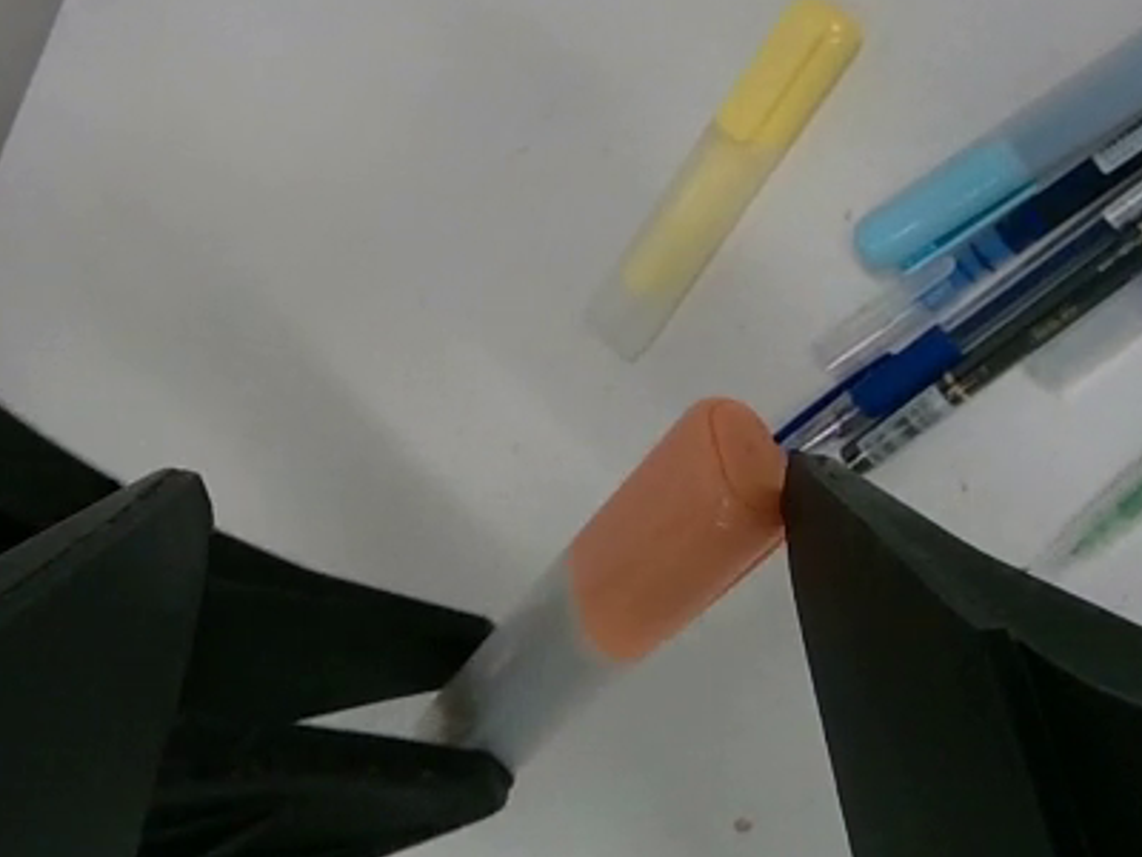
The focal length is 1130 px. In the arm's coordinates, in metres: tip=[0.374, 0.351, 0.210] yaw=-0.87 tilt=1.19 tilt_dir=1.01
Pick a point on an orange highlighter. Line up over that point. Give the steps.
Orange highlighter: pixel (689, 524)
Spot straight below the gripper: (622, 496)
Offset right in the picture ≈ 0.013 m
Offset up in the picture ≈ -0.005 m
Picture right, in the arm's axes = (cos(yaw), sin(yaw)) = (cos(-0.87), sin(-0.87)) = (0.645, -0.764)
Picture up, in the arm's axes = (-sin(yaw), cos(yaw)) = (0.764, 0.645)
Move = offset right × picture right + offset up × picture up = 0.013 × (0.645, -0.764) + (-0.005) × (0.764, 0.645) = (0.005, -0.013) m
Goal = tip + move = (0.374, 0.351) + (0.005, -0.013) = (0.379, 0.338) m
Length of the move = √(0.005² + (-0.013)²) = 0.014 m
Already lined up (within 0.02 m)? 0.014 < 0.02, so yes
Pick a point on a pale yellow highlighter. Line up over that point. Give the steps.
Pale yellow highlighter: pixel (809, 47)
Spot straight below the gripper: (622, 496)
Offset right in the picture ≈ -0.019 m (measured parallel to the ground, though from here the point appears right of the landing spot)
Offset up in the picture ≈ 0.130 m
Picture right, in the arm's axes = (cos(yaw), sin(yaw)) = (cos(-0.87), sin(-0.87)) = (0.645, -0.764)
Picture up, in the arm's axes = (-sin(yaw), cos(yaw)) = (0.764, 0.645)
Move = offset right × picture right + offset up × picture up = -0.019 × (0.645, -0.764) + 0.130 × (0.764, 0.645) = (0.087, 0.098) m
Goal = tip + move = (0.374, 0.351) + (0.087, 0.098) = (0.461, 0.449) m
Length of the move = √(0.087² + 0.098²) = 0.131 m
Already lined up (within 0.02 m)? 0.131 ≥ 0.02, so no
